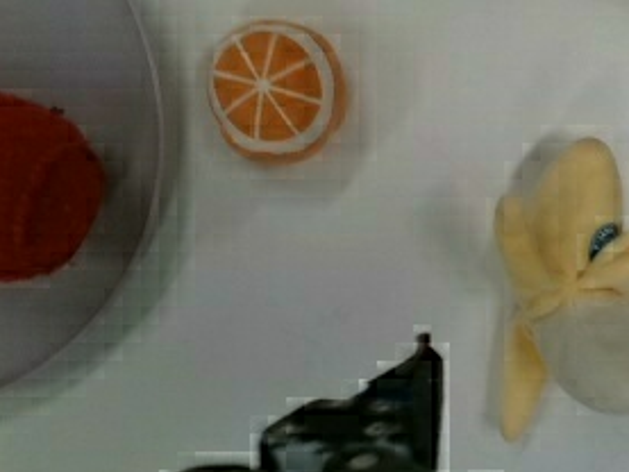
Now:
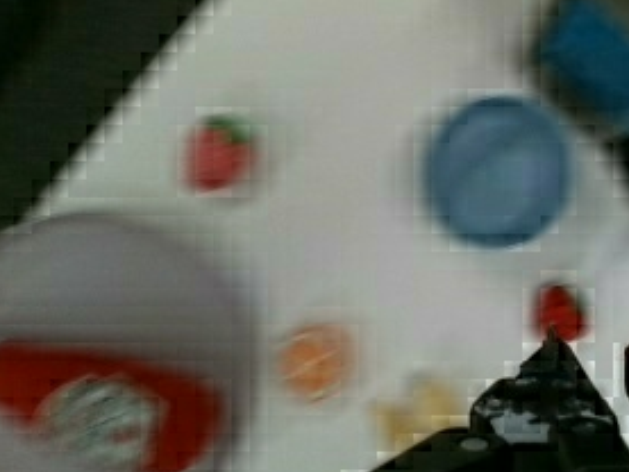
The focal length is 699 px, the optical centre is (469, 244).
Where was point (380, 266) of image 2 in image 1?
out of view
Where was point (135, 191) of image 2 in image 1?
out of view
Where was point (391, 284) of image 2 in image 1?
out of view
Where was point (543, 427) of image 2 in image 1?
on the gripper
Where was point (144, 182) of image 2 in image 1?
out of view
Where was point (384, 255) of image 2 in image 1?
out of view
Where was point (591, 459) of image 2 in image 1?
on the gripper
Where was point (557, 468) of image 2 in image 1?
on the gripper
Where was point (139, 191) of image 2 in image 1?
out of view
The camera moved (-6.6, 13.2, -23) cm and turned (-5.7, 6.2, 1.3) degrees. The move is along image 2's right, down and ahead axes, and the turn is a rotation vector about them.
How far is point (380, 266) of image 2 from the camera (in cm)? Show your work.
Match in image 1: out of view, so can't triangulate
Estimated depth ~ 54.1 cm
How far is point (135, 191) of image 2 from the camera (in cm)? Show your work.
Match in image 1: out of view, so can't triangulate
Estimated depth ~ 53.4 cm
